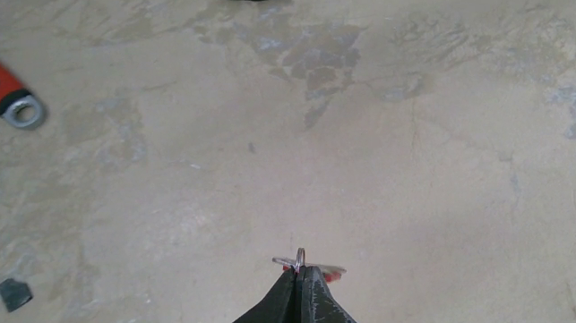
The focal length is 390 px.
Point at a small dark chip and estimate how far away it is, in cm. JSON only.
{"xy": [12, 290], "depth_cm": 32.6}
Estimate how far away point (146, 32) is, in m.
0.38
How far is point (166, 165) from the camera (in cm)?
34.9
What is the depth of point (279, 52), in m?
0.37
